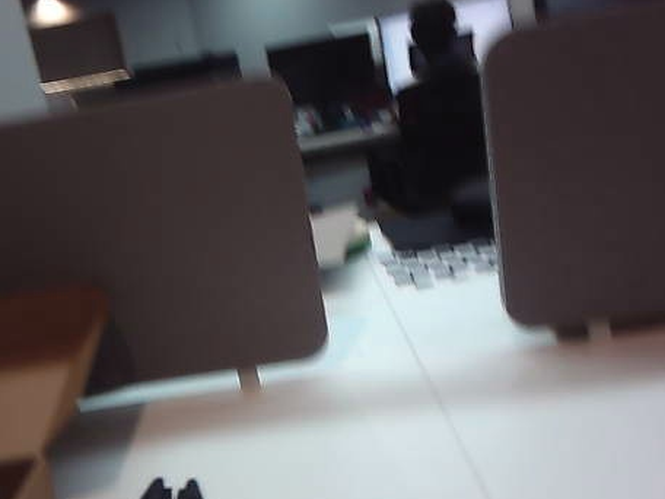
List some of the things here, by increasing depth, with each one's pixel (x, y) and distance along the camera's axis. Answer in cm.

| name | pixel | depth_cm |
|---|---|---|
| black office chair | [441, 117] | 279.4 |
| black computer monitor | [325, 72] | 456.9 |

